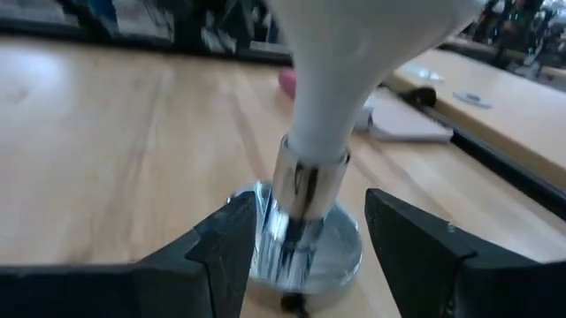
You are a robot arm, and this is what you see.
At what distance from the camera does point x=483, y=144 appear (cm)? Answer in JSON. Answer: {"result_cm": 41.7}
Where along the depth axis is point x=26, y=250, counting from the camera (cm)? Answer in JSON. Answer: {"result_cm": 16.0}
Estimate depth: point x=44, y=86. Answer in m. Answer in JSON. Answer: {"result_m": 0.321}
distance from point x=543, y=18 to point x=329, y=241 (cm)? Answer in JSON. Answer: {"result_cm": 357.2}
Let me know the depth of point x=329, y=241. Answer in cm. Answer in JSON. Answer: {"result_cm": 18.7}
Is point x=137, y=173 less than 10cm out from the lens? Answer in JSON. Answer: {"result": false}
